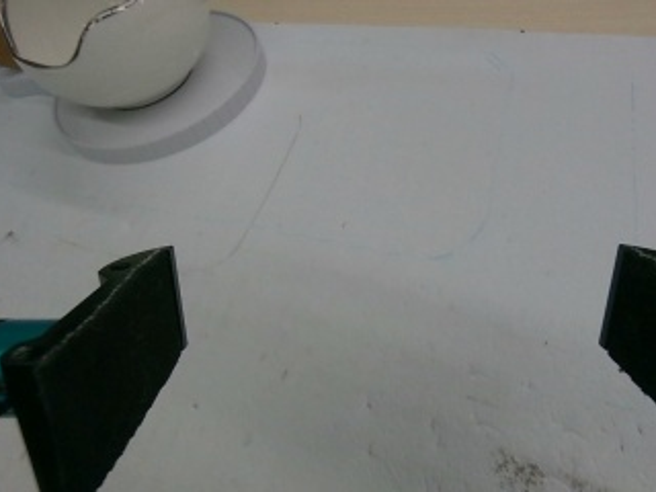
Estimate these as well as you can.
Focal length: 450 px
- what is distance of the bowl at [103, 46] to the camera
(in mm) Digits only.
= 261
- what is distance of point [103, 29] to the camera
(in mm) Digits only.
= 256
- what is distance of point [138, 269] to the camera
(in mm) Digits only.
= 80
